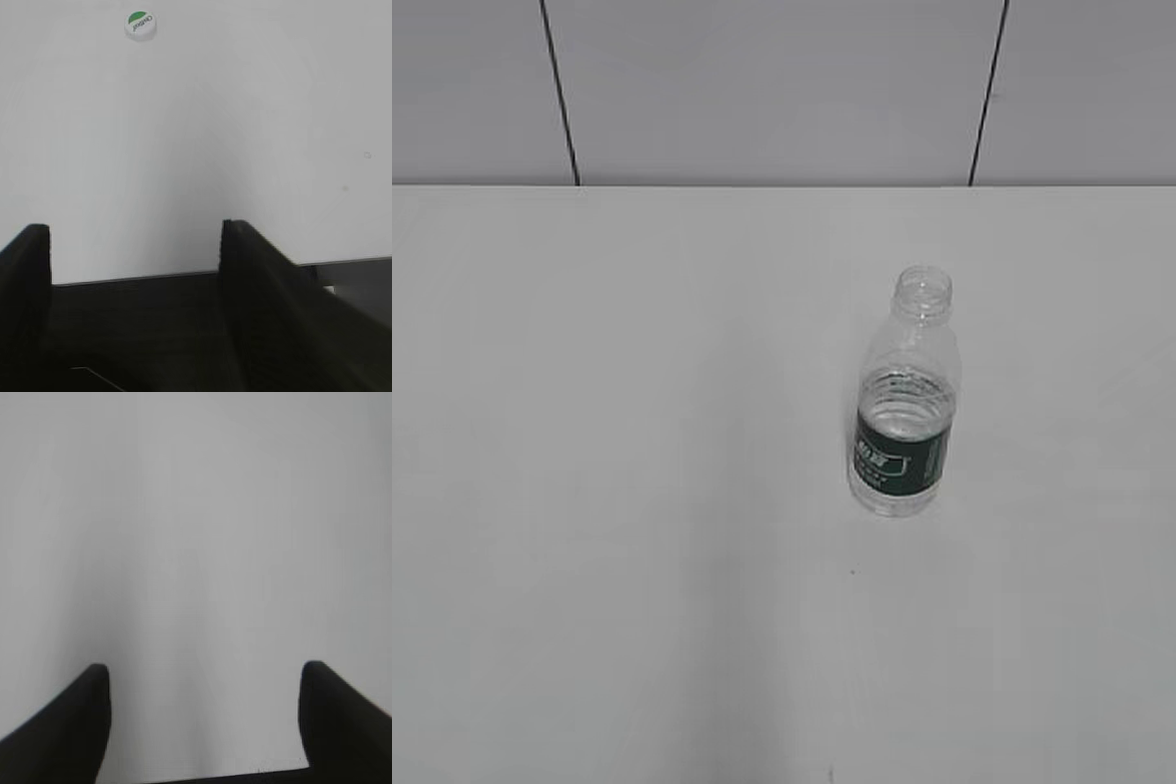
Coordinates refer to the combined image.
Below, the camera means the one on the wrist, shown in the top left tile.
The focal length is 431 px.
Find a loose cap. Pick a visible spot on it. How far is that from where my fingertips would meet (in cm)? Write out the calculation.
Where the fingertips would meet: pixel (136, 255), depth ~ 12.1 cm
Loose cap: pixel (140, 26), depth ~ 42.4 cm
Ahead = object depth - fingertip depth = 42.4 - 12.1 = 30.3 cm
Right of the fingertips ~ 0.1 cm
Down from the fingertips ~ -16.0 cm
Distance = sqrt(ahead**2 + right**2 + down**2) = sqrt(30.3**2 + 0.1**2 + (-16.0)**2) = 34.3 cm
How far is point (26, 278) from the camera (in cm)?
9.7
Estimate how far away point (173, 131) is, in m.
0.388
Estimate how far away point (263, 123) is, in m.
0.387
